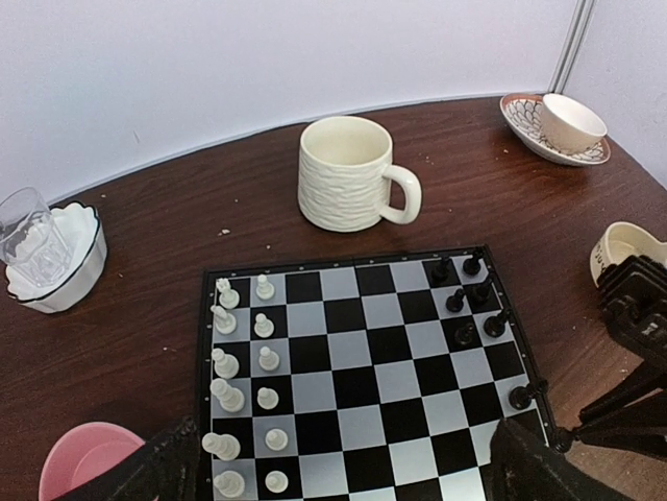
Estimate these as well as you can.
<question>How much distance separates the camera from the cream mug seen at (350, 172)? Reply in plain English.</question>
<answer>The depth is 30.7 cm.</answer>
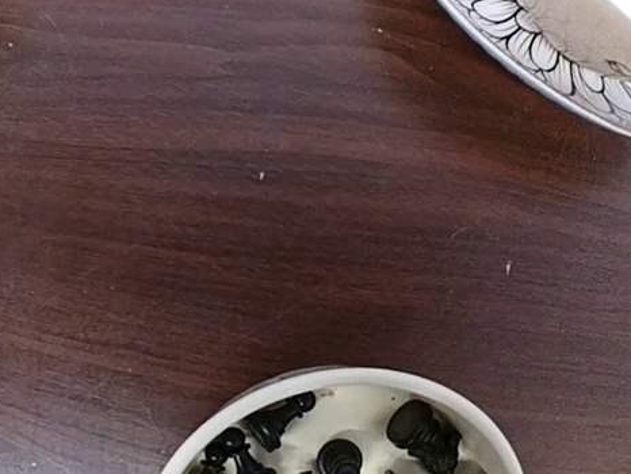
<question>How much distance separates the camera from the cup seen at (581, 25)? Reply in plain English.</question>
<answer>The depth is 15.5 cm.</answer>
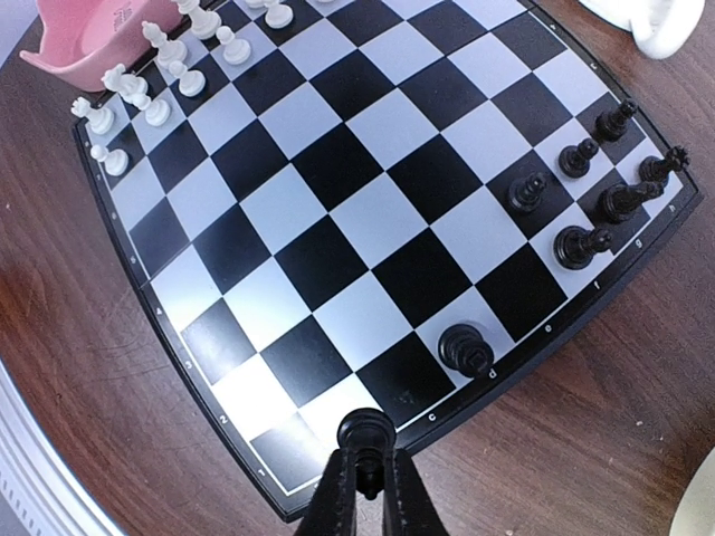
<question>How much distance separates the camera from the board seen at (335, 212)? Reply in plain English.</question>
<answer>The depth is 16.6 cm.</answer>
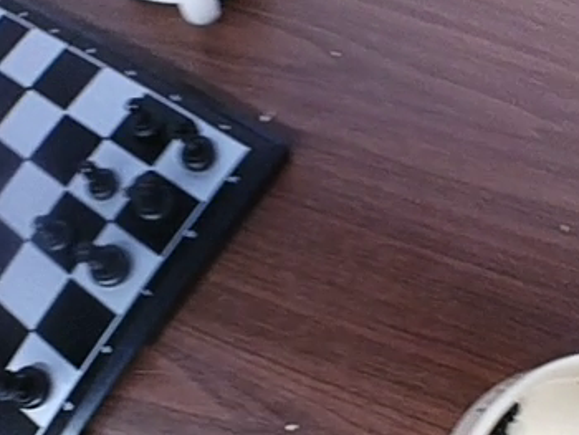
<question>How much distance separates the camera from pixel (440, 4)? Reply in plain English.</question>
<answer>The depth is 30.4 cm.</answer>
